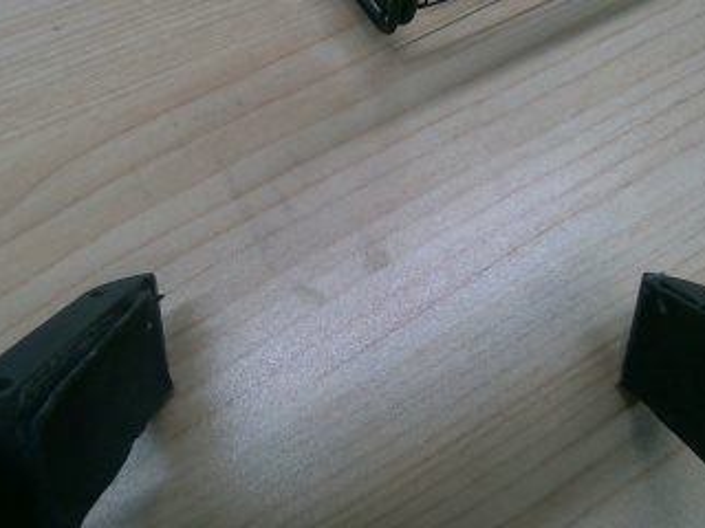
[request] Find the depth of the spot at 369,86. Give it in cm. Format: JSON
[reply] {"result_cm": 12.4}
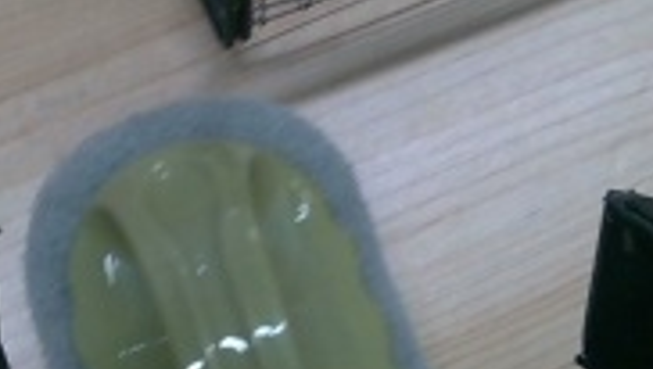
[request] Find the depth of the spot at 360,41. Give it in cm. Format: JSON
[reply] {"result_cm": 21.1}
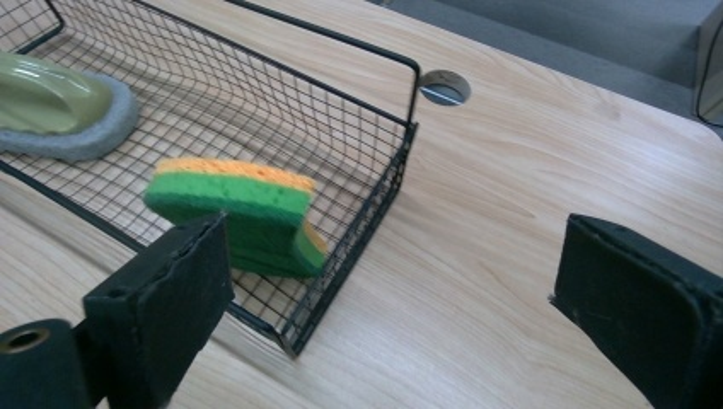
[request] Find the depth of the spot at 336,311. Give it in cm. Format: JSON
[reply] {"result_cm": 24.0}
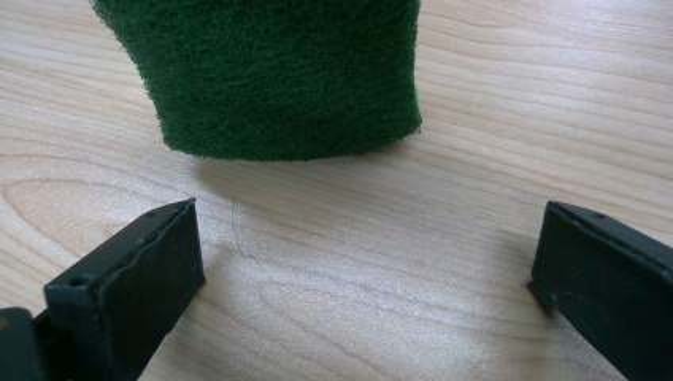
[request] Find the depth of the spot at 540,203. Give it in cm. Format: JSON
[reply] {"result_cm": 10.5}
